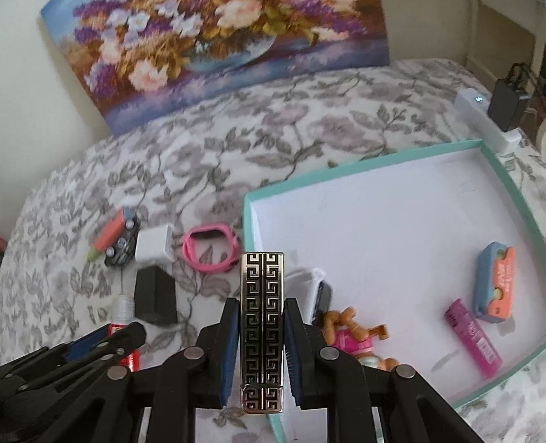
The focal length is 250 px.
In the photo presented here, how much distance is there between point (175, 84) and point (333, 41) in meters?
0.292

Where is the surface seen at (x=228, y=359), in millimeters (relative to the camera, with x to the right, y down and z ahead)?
(-15, 47, 76)

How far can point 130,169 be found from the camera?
1.241ft

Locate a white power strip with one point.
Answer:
(483,122)

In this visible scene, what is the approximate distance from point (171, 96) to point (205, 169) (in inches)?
8.74

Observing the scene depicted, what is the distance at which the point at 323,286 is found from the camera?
176 millimetres

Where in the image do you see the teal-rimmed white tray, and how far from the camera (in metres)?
(356, 167), 0.232 metres

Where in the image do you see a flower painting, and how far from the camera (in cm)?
(211, 23), 31.3 cm

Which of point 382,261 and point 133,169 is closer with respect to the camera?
point 382,261

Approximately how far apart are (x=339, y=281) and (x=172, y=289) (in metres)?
0.161

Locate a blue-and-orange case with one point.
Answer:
[493,282]

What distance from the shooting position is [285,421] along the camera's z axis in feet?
0.506

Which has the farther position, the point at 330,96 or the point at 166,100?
the point at 166,100

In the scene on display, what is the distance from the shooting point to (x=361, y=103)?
0.317 m

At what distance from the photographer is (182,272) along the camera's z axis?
0.249 m

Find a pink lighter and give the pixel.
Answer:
(473, 335)

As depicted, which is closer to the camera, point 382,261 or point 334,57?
point 382,261

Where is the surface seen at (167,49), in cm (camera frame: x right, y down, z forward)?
(-17.7, -30.7, 34.0)

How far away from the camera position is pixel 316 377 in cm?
6.9

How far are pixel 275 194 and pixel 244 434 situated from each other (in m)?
0.224

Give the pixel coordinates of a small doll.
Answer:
(351, 339)

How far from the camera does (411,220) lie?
21.5 cm

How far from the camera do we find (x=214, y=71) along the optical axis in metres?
0.385
